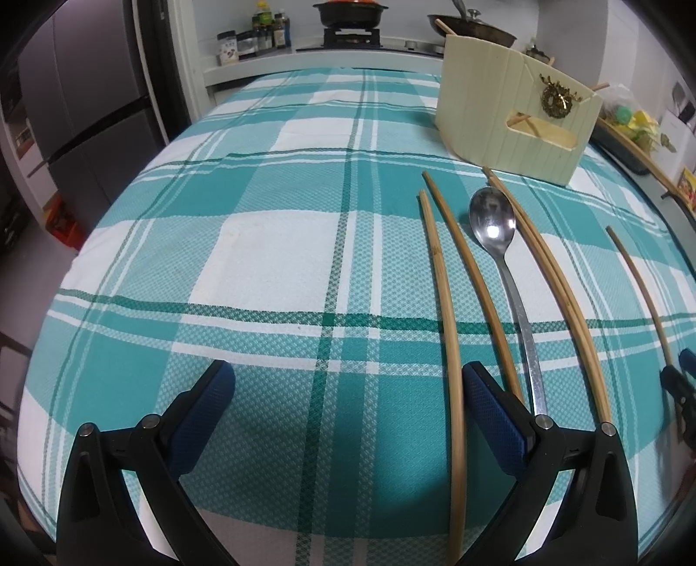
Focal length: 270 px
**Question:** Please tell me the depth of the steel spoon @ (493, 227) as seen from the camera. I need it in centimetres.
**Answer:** 14.4 cm.

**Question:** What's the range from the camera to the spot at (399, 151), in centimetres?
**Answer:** The spot at (399, 151) sits about 22.2 cm away.

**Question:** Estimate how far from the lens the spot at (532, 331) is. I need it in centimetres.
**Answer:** That's 11.7 cm.

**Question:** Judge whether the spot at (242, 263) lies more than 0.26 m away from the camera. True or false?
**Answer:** False.

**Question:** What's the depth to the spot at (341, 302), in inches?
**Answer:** Maybe 5.1 in.

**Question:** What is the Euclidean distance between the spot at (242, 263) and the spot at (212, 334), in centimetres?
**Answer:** Around 4.5 cm.

